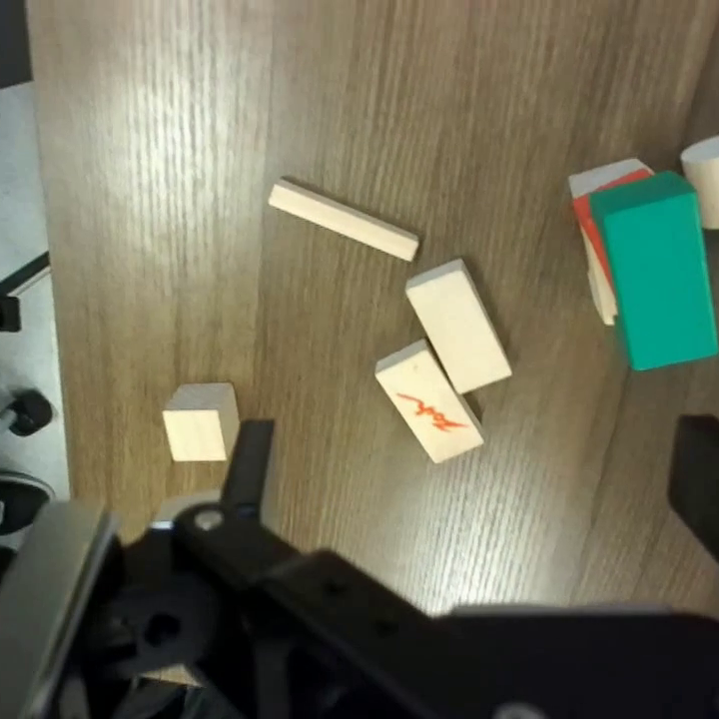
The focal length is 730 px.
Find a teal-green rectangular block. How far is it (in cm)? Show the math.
Position in the image: (643, 211)
Endpoints: (639, 181), (677, 362)
Span in the image = √((677 - 639)² + (362 - 181)²) = 185 px
Physical span ≈ 6.5 cm
Depth = focal length × physical span / span in the image = 730 × 6.5 / 185 = 25.6 cm
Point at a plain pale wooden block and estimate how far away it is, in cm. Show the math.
Position in the image: (297, 201)
Endpoints: (272, 191), (416, 249)
Span in the image = √((416 - 272)² + (249 - 191)²) = 155 px
Physical span ≈ 7.1 cm
Depth = focal length × physical span / span in the image = 730 × 7.1 / 155 = 33.4 cm
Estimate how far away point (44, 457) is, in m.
1.247
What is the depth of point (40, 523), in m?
0.109
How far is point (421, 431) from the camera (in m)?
0.379
